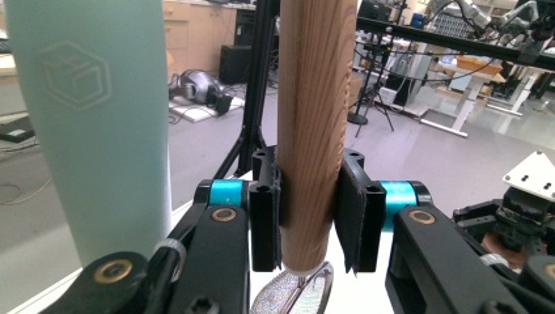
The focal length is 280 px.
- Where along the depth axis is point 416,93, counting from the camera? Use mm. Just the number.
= 3712
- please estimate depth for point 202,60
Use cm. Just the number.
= 312.1
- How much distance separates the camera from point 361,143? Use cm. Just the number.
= 249.8
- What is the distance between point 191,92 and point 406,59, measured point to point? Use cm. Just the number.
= 261.3
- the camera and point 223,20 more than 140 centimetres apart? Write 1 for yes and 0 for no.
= 1
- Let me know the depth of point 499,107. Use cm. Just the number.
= 441.4
